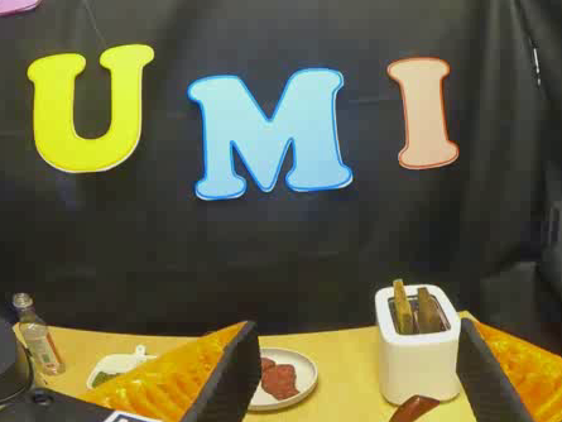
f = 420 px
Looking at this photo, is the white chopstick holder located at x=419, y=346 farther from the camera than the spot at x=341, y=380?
No

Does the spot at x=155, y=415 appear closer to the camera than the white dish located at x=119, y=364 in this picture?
Yes

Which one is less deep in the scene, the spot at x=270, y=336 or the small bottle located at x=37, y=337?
small bottle located at x=37, y=337

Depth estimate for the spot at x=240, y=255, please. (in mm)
900

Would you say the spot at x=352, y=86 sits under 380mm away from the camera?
No

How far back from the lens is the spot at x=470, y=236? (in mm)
962

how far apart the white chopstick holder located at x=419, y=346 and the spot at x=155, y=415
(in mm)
488

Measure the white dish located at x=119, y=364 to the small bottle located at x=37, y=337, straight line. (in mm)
173

